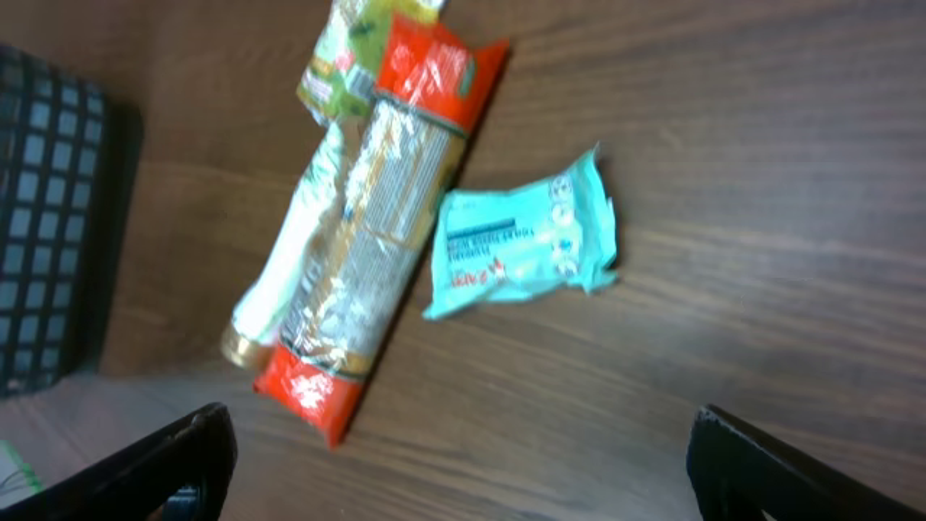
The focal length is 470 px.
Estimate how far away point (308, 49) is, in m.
0.415
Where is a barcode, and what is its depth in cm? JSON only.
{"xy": [362, 81], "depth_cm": 33.6}
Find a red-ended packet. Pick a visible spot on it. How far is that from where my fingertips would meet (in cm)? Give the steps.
Where the fingertips would meet: at (457, 430), depth ≈ 9.5 cm
Red-ended packet: at (439, 77), depth ≈ 28.8 cm
Forward = object depth - fingertip depth = 28.8 - 9.5 = 19.3 cm
Right of the fingertips ≈ -1.2 cm
Down from the fingertips ≈ -14.6 cm
Distance = √(forward² + right² + down²) = √(19.3² + (-1.2)² + (-14.6)²) = 24.2 cm
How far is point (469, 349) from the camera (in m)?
0.307
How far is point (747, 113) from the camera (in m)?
0.239
